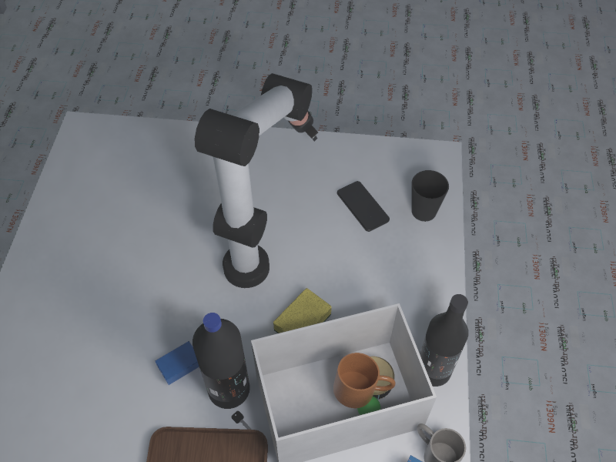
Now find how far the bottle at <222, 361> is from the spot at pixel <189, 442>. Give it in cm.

26

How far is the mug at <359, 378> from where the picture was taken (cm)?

140

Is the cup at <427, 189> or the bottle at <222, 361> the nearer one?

bottle

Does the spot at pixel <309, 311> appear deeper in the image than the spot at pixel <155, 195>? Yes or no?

No.

